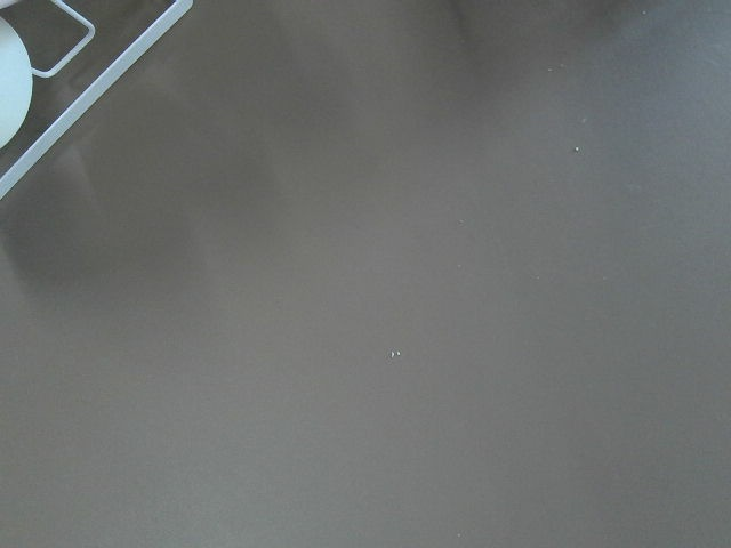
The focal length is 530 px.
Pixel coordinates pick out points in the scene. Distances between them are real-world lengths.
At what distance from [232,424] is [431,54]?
27.3cm

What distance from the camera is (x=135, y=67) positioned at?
33.9cm

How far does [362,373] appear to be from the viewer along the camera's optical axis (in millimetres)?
351

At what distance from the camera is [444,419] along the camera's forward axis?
35.2cm

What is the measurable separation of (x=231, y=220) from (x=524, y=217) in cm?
19.0

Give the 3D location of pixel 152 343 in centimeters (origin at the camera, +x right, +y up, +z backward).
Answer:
(-14.1, -4.4, -35.0)

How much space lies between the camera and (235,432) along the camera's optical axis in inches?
13.94

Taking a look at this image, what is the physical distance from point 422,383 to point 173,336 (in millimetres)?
167

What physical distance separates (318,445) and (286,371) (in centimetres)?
5.4

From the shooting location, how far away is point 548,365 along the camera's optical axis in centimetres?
35.0

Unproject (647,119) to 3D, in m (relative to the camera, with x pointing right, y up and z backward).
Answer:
(0.179, 0.101, -0.338)

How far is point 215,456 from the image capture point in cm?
35.5

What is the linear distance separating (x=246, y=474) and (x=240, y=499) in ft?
0.06

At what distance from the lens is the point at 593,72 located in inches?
13.25

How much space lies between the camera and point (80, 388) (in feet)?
1.16

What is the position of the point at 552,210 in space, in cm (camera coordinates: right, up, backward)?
(12.0, 4.3, -34.3)

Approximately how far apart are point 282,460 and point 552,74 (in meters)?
0.31

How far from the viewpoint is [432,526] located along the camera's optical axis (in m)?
0.36
